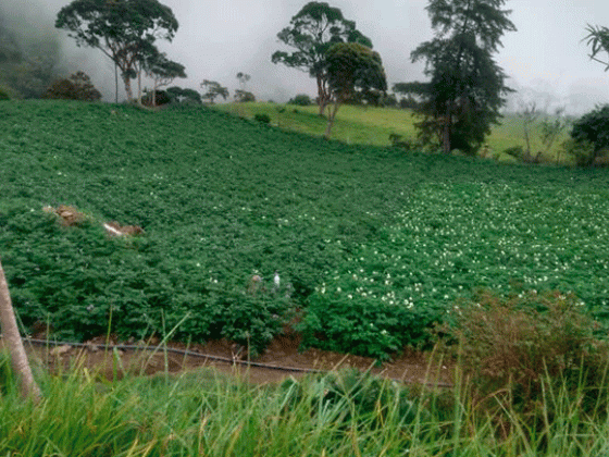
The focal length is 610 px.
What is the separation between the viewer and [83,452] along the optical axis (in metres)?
2.06

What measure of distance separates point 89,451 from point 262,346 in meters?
5.20

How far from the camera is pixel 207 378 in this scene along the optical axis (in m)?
4.69

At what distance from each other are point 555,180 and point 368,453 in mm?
25480

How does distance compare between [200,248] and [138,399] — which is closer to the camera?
[138,399]

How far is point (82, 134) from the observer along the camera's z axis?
910 inches

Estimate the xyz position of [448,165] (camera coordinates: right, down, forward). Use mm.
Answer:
(6633, -2878, 27511)

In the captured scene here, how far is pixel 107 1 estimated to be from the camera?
34017mm

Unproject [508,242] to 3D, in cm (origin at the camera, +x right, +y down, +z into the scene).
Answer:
(442, 29, 1288)

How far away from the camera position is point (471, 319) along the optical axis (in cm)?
421

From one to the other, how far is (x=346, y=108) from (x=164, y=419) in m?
47.9

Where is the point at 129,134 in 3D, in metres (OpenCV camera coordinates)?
(-7.01, -3.79, 24.83)

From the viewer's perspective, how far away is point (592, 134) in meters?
29.8

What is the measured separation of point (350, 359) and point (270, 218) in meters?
7.11

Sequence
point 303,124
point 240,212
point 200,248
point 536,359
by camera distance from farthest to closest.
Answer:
point 303,124 → point 240,212 → point 200,248 → point 536,359

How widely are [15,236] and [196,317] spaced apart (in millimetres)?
4001

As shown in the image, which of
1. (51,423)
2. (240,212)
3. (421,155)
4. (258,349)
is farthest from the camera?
(421,155)

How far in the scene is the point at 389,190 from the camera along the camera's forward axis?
1995 cm

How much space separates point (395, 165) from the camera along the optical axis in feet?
87.2

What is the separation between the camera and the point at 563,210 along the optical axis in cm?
1777

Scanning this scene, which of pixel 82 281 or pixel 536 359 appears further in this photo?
pixel 82 281

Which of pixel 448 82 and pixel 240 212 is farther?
pixel 448 82

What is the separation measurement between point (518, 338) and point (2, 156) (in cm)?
1714
